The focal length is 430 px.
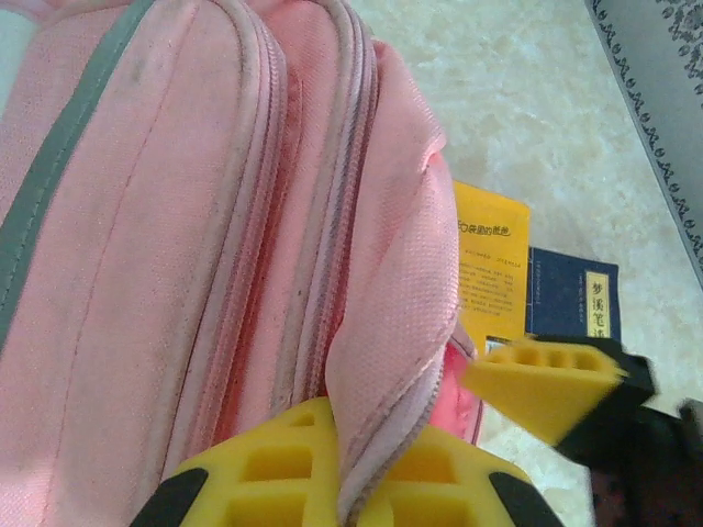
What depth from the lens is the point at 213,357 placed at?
3.83 inches

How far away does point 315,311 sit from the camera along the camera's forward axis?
9.2 centimetres

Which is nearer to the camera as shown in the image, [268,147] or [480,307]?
[268,147]

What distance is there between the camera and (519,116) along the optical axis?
533mm

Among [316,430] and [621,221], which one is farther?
[621,221]

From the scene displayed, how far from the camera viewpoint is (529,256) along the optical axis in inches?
19.19

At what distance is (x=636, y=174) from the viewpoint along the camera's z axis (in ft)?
1.93

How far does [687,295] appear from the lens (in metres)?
0.57

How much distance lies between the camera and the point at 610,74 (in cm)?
61.0

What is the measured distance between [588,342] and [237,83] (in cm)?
18.1

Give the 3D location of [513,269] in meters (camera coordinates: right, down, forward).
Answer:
(0.183, 0.003, 0.466)

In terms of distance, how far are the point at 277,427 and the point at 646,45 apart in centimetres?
81.6

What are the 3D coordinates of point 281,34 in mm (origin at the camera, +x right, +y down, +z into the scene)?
(-18, -68, 125)

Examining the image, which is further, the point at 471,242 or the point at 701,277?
the point at 701,277

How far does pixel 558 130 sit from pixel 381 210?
0.56 m

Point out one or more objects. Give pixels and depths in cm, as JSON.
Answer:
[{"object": "flat yellow book", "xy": [490, 264], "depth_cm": 45.6}]

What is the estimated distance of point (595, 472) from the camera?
0.662 ft

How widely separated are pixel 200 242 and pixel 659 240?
663 millimetres
